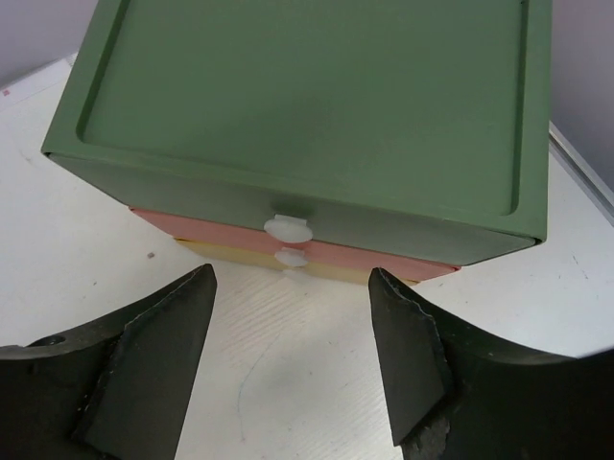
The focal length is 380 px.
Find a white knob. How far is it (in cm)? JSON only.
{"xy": [289, 229], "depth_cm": 16.2}
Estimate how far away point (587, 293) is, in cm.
34.5
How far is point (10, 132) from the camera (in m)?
0.373
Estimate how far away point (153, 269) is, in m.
0.344
